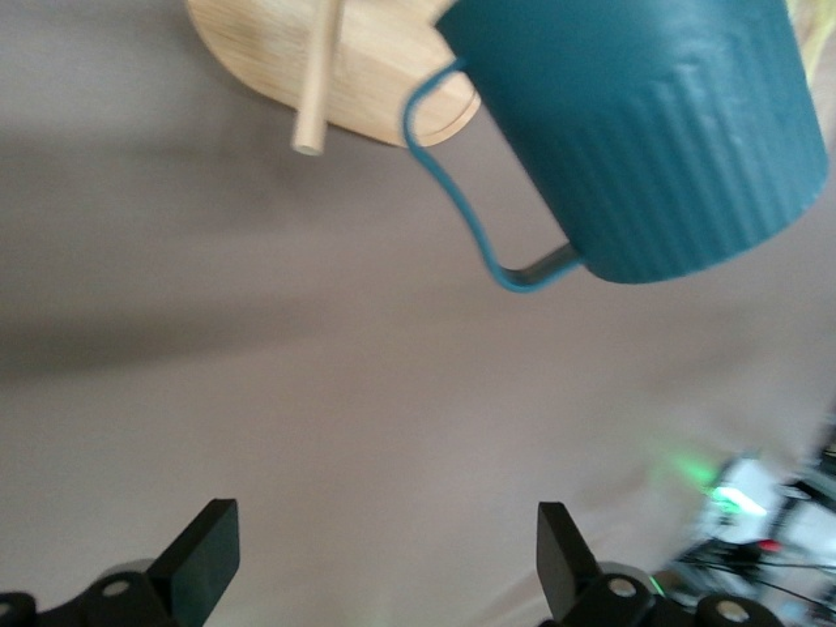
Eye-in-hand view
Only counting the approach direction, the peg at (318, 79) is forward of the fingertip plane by 1.0 in.
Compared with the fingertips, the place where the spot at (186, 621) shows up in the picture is lower.
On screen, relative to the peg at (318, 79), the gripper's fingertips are lower.
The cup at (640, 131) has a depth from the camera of 5.2 in.
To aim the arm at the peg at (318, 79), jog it 1.0 in to the left and 5.7 in up.
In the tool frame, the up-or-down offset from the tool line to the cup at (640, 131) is 4.5 in up.
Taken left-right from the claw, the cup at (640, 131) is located 2.7 in to the right.
